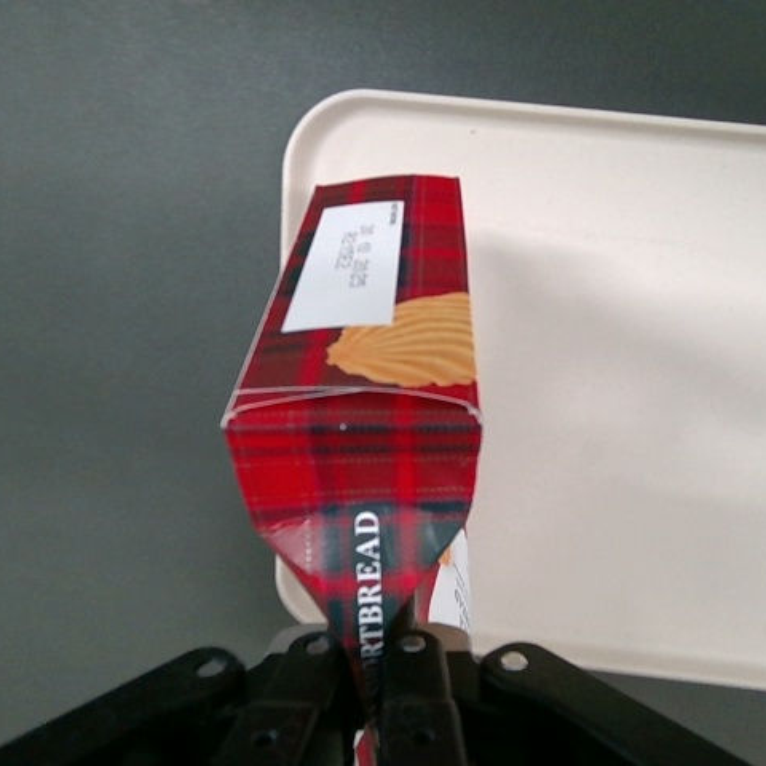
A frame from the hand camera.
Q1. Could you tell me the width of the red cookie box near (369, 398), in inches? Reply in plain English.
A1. From the image, the width of the red cookie box near (369, 398) is estimated at 1.7 inches.

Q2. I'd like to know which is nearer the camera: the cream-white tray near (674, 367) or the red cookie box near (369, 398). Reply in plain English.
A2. The nearer to the camera, of the cream-white tray near (674, 367) and the red cookie box near (369, 398), is the red cookie box.

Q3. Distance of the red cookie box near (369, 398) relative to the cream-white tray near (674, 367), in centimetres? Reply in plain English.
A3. The cream-white tray near (674, 367) and the red cookie box near (369, 398) are 22.6 centimetres apart.

